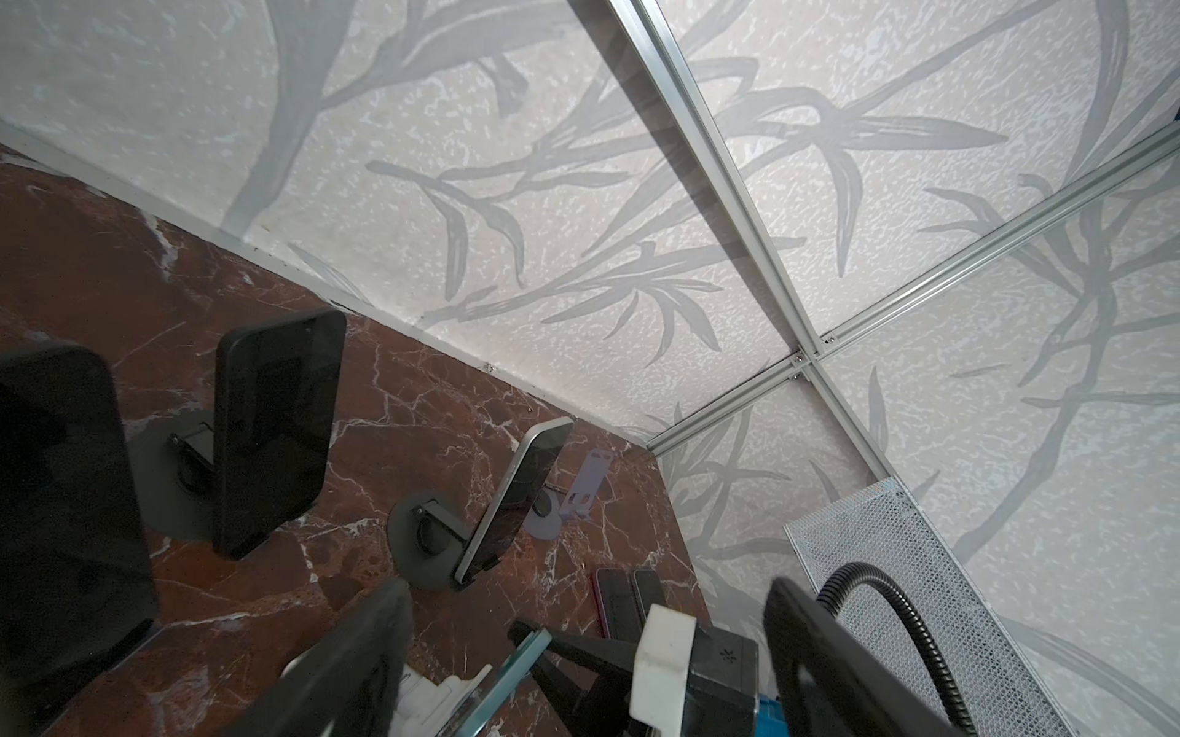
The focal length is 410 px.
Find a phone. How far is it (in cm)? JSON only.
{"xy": [542, 443], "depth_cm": 33.0}
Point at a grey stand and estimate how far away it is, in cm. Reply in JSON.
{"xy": [174, 510], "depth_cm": 25.8}
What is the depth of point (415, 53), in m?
0.34
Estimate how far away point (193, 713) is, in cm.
22.3
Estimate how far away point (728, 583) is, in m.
0.79
